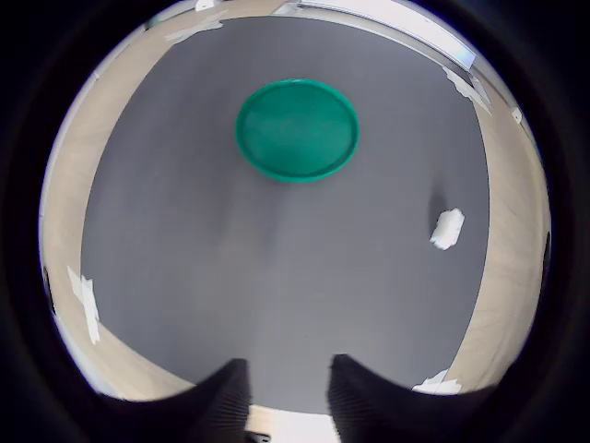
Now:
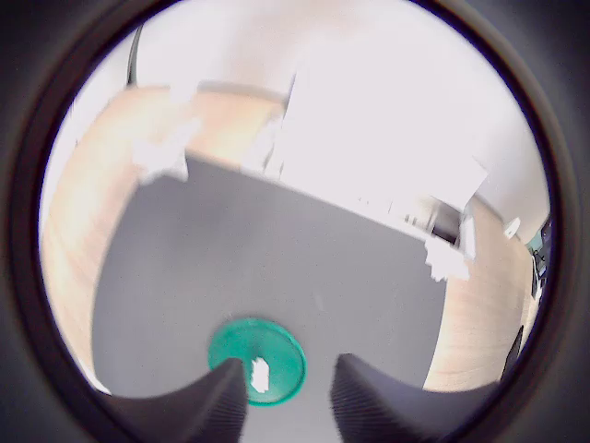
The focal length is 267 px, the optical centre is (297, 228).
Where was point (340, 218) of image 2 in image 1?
[364, 33]
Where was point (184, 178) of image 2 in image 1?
[222, 25]
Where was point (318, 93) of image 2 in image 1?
out of view
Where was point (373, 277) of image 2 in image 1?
[405, 68]
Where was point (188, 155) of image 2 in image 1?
[224, 17]
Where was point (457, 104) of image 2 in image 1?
out of view
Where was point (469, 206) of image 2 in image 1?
[475, 72]
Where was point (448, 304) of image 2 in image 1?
[481, 122]
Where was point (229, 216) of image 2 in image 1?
[265, 30]
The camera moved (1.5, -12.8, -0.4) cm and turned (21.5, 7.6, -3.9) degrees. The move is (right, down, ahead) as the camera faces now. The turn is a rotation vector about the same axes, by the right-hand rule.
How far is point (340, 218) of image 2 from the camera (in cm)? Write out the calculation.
Match in image 1: (364, 33)
Lens distortion: too large to triangulate
Estimated depth ≈ 27.6 cm
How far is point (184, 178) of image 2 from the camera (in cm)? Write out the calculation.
Match in image 1: (222, 25)
Lens distortion: too large to triangulate
Estimated depth ≈ 26.2 cm
